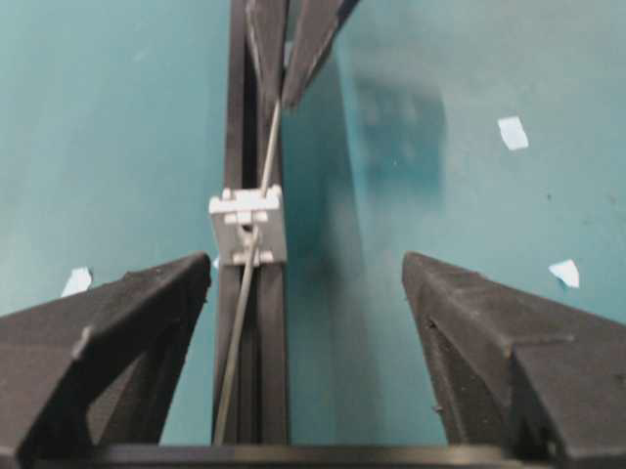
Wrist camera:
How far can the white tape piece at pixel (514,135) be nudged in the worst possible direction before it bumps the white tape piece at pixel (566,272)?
5.6 cm.
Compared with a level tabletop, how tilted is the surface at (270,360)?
2 degrees.
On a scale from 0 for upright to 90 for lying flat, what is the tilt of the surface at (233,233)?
3 degrees.
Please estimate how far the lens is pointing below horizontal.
54 degrees.
